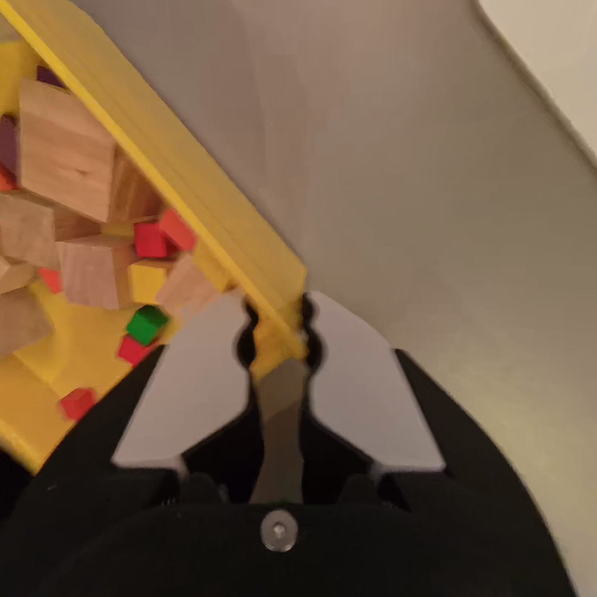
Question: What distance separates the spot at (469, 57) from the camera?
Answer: 15.7 cm.

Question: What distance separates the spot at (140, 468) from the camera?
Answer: 5.8 cm.

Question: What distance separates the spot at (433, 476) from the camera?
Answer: 6.2 cm.

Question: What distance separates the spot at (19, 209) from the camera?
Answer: 17.9 cm.

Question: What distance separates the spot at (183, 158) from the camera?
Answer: 13.1 cm.

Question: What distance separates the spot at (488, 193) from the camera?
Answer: 17.4 cm.

